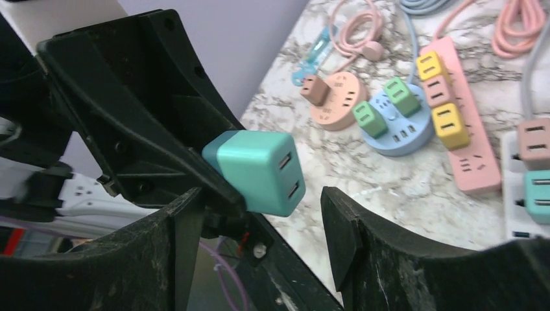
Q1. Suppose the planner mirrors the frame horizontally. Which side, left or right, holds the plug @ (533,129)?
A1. left

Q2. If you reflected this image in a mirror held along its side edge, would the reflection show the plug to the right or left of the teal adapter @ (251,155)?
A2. left

